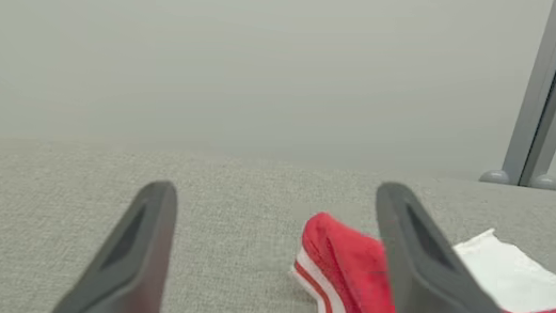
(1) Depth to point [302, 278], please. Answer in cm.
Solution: Point [302, 278] has a depth from the camera of 28.9 cm.
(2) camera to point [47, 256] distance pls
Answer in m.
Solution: Point [47, 256] is at a depth of 0.306 m.
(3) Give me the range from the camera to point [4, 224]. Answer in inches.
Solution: From the viewpoint of this photo, point [4, 224] is 13.2 in away.
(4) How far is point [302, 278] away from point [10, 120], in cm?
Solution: distance from point [302, 278] to point [10, 120] is roughly 68.3 cm
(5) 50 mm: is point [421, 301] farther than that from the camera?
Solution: Yes.
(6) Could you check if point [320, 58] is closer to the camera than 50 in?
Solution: Yes.
